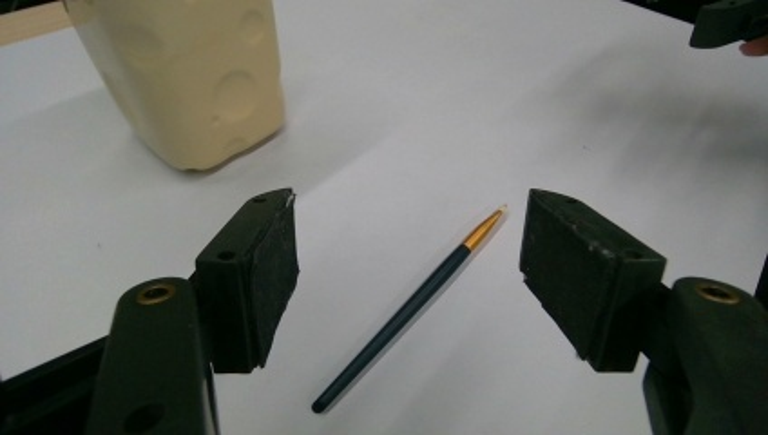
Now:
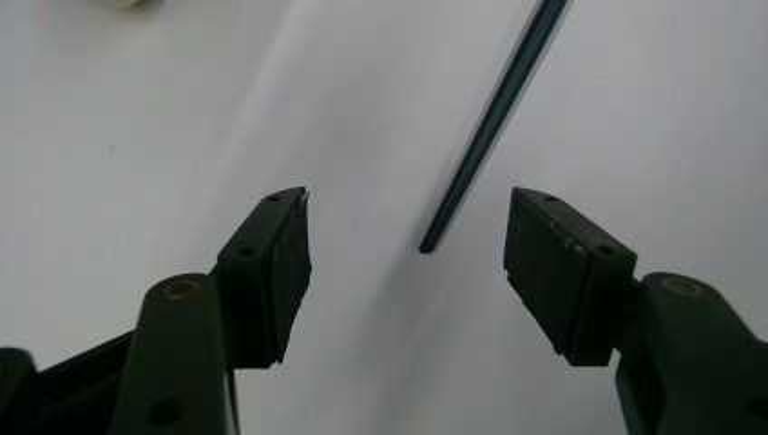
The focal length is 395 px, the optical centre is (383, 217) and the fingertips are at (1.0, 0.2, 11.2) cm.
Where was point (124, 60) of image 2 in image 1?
[154, 197]
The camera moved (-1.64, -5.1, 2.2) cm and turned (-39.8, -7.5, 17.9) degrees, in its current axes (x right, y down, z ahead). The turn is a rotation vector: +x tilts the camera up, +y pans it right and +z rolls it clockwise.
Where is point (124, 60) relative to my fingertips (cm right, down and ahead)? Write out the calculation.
Match in image 1: (154, 197)
Lens distortion: small
With the camera's turn undone = (154, 197) rotated by (39.8, 7.5, -17.9) degrees = (131, -33)
Shift in y = -33 − 60 = -93 px
Pixels from centre = -33 − 217 = -250 px
Depth = (focal length × move down − pixels from centre × move ahead) / shift = (395 × (-5.1) − (-250) × 2.2) / (-93) = (-2014.5 − (-550)) / (-93) = -1464.5 / (-93) = 15.7 cm
Right of the camera ≈ -10.5 cm
Down from the camera ≈ -6.3 cm
Offset = (right, down, depth) − fingertips = (-10.5, -6.3, 15.7) − (1.0, 0.2, 11.2) = (-11.5, -6.5, 4.5) cm
Would closing now pinch that exact spot? no
